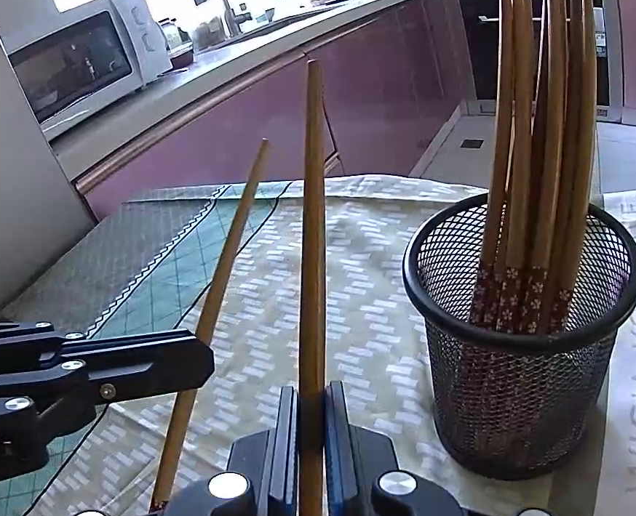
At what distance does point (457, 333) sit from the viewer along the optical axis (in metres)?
0.131

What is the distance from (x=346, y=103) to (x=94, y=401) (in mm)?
1309

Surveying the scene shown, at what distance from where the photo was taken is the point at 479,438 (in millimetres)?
165

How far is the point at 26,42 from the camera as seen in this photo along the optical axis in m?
0.673

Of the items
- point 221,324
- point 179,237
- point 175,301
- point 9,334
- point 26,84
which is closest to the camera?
point 9,334

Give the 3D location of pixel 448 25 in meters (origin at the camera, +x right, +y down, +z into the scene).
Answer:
(0.694, -1.244, 2.077)

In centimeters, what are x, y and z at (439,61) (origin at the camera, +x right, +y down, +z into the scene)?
(62.5, -101.7, 208.2)

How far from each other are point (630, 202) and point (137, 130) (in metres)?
0.734

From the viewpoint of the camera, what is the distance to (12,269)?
0.476 m

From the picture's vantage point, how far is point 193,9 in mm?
1442

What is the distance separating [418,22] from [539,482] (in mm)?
2029

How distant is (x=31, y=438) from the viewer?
88mm

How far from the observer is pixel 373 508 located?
74 millimetres

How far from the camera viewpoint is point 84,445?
25.2 cm

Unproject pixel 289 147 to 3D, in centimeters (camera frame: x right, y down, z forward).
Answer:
(-7.0, -27.6, 108.6)

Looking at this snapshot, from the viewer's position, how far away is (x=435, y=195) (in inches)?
14.16

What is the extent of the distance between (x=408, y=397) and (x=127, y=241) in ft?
1.243

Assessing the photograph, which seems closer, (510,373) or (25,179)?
(510,373)

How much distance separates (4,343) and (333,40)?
1.295 m

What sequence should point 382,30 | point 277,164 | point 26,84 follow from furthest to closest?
point 382,30, point 277,164, point 26,84

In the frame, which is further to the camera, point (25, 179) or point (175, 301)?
point (25, 179)

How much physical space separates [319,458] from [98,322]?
32.8 centimetres

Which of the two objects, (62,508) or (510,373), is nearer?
(510,373)
